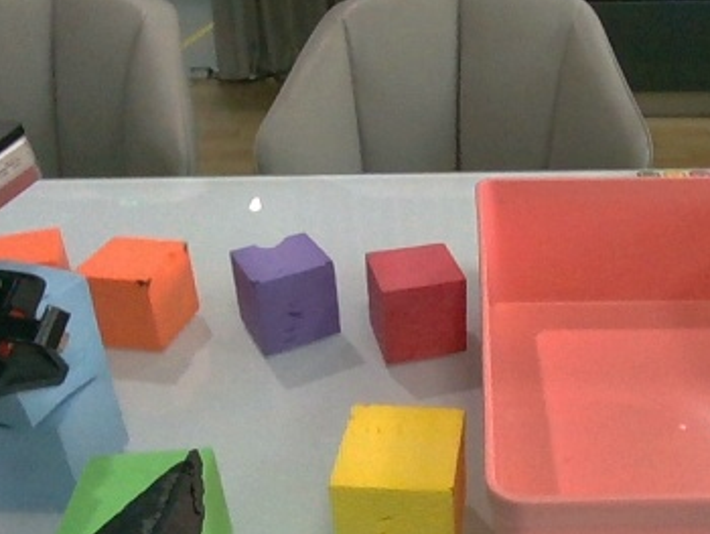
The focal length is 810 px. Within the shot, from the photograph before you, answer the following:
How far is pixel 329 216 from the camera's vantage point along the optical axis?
0.802m

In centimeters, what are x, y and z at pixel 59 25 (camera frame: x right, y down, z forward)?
(-38.0, -31.3, 109.8)

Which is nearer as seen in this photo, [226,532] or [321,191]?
[226,532]

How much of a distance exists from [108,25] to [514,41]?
51.7cm

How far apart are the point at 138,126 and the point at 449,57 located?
1.331ft

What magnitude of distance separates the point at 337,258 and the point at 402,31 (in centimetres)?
44.6

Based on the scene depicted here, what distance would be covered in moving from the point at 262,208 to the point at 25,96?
48.0cm

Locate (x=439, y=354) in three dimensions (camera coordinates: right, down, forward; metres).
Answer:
(0.061, 0.062, 0.575)

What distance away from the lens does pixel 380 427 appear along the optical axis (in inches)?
16.33

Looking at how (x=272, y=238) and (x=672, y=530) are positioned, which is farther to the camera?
(x=272, y=238)

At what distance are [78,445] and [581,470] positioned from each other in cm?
28.6

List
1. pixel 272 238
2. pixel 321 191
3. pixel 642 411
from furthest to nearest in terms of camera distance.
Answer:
pixel 321 191 > pixel 272 238 > pixel 642 411

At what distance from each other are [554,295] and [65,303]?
360mm

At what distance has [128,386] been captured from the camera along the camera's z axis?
57.6cm

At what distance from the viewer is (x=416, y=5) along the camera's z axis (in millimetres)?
1043

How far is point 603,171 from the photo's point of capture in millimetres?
932

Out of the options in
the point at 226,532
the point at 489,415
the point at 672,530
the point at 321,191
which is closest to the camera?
the point at 672,530

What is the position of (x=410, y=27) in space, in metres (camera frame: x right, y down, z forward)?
(0.073, -0.308, 1.045)

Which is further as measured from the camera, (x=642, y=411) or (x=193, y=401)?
(x=193, y=401)

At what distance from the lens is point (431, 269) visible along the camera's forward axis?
22.16 inches

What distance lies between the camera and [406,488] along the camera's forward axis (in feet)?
1.226

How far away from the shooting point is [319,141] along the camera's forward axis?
3.307ft

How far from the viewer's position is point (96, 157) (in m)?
1.113
